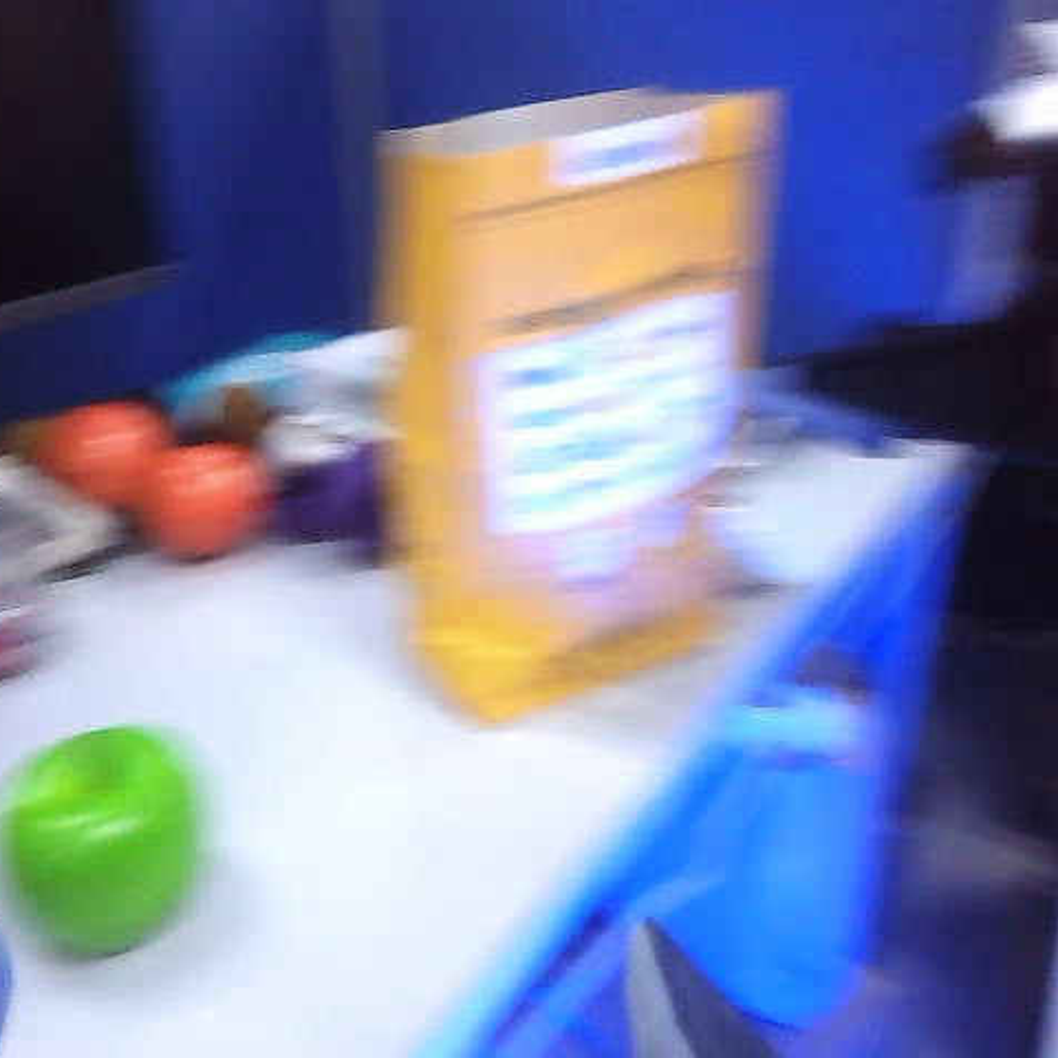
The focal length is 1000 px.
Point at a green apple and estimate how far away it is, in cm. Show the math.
Pixel: (98, 814)
Endpoints: (70, 739), (138, 941)
Apparent size = √((138 - 70)² + (941 - 739)²) = 213 px
Physical size ≈ 8.1 cm
Depth = focal length · physical size / apparent size = 1000 · 8.1 / 213 = 38.0 cm
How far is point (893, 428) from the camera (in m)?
0.348
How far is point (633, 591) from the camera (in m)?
0.501
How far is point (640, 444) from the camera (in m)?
0.463
